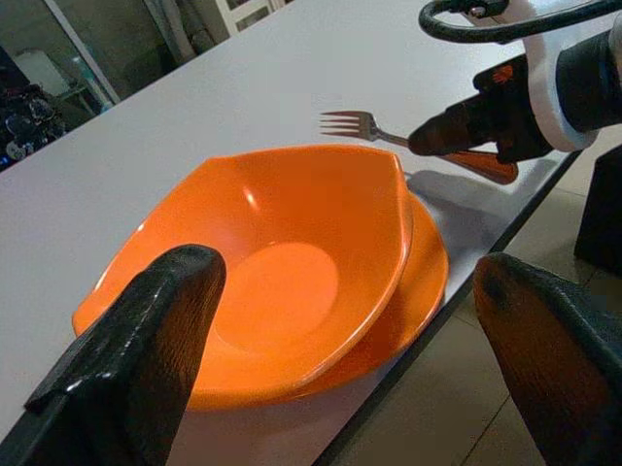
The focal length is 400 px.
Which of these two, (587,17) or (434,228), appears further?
(434,228)

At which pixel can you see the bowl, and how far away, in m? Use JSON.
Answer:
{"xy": [281, 282], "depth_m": 0.251}

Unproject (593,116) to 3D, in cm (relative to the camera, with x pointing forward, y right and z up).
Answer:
(18.1, 12.5, 5.2)

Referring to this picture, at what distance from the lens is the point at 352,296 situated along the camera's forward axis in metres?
0.21

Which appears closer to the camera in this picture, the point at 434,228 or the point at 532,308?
the point at 532,308

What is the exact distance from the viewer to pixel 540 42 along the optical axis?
0.18m

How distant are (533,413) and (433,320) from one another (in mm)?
130

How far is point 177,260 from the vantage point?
8.3cm

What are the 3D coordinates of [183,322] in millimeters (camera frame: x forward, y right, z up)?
(75, -26, -17)

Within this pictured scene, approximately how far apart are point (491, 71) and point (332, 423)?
19.4 centimetres

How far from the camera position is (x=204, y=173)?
0.28 meters

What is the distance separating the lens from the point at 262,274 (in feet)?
0.86

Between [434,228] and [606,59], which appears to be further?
[434,228]

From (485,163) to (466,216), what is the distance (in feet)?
0.12

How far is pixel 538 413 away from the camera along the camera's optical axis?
0.07 meters

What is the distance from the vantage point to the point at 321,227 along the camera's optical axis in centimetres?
26.3

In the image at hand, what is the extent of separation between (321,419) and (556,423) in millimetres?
134

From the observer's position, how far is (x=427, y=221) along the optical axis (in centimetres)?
24.0
